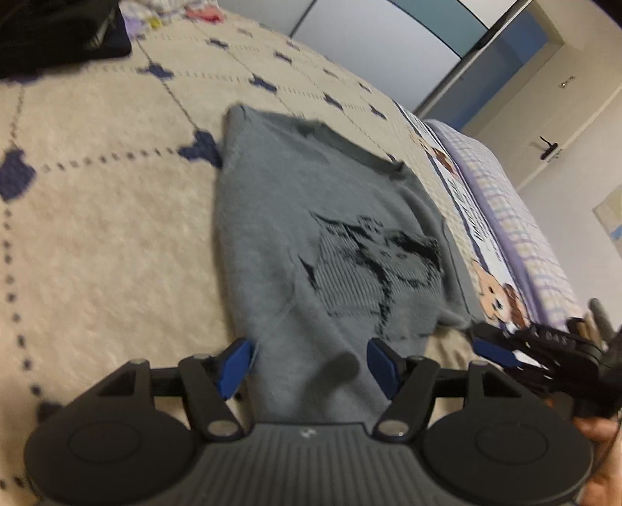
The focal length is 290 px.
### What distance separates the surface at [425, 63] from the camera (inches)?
Roughly 52.7 in from the viewpoint.

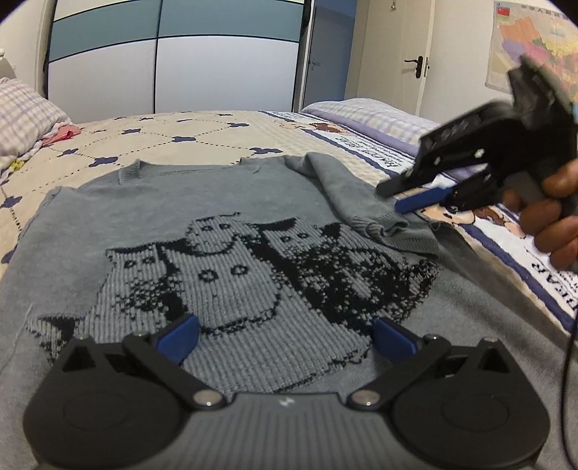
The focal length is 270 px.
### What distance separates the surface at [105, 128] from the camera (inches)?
Roughly 27.6 in from the viewpoint.

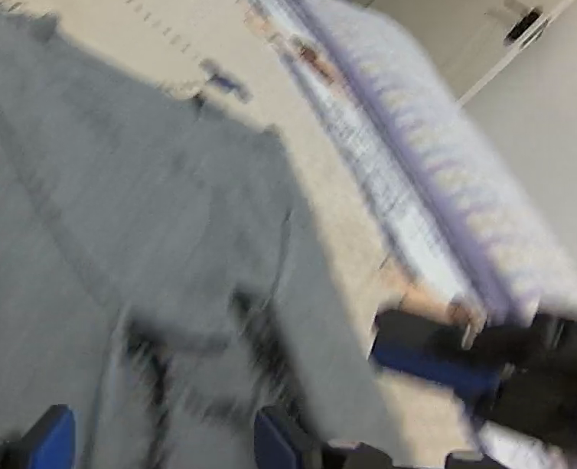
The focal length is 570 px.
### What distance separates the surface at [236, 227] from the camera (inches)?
Roughly 14.5 in from the viewpoint.

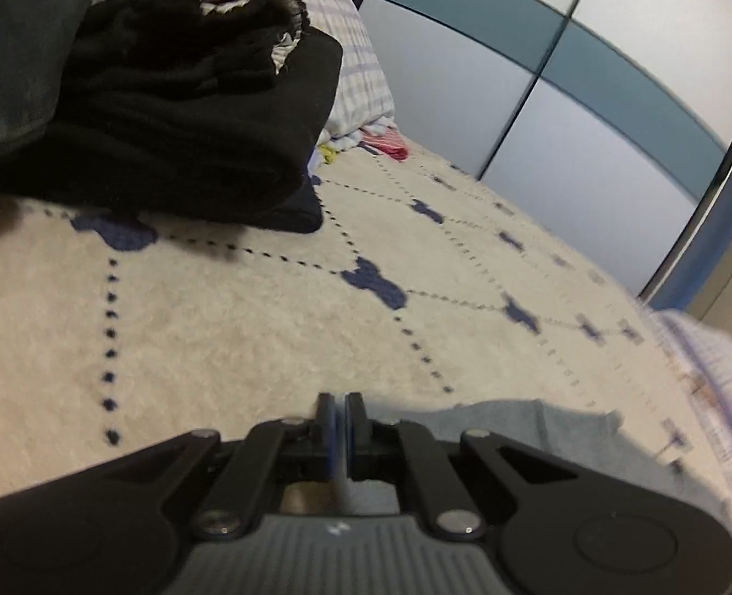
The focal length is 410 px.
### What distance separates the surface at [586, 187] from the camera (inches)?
Roughly 55.0 in from the viewpoint.

